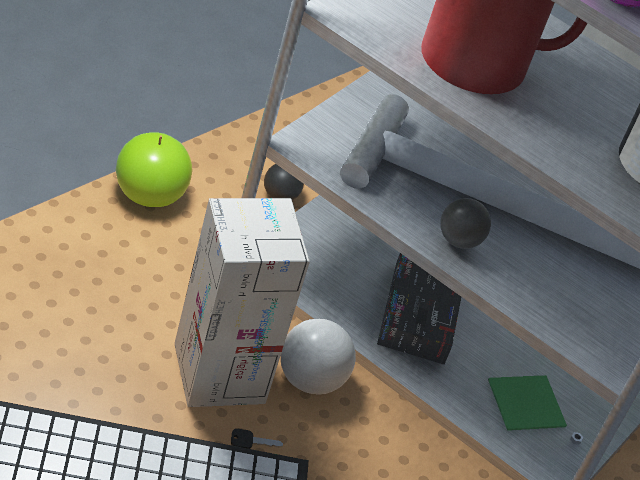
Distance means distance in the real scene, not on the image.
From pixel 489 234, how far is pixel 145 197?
33.8 cm

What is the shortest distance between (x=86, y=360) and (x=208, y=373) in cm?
11.7

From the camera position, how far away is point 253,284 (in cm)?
127.6

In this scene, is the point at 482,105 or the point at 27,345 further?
the point at 27,345

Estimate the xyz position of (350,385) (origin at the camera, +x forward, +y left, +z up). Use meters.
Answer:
(1.435, -0.027, -0.131)

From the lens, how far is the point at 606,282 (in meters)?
1.365

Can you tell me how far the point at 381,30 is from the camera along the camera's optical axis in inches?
51.00

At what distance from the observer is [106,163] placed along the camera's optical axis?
2670 millimetres

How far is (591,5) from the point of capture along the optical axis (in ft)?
3.670

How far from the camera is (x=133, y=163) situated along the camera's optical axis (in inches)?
58.83

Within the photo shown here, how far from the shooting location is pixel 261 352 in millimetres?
1343

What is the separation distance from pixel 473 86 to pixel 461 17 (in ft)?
0.202

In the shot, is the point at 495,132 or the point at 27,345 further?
the point at 27,345

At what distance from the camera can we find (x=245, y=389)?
54.14 inches

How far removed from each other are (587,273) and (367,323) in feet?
0.723

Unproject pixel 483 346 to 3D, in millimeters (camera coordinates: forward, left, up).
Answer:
(1487, -153, -100)

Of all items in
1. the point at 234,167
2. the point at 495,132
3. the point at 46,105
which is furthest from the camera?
the point at 46,105
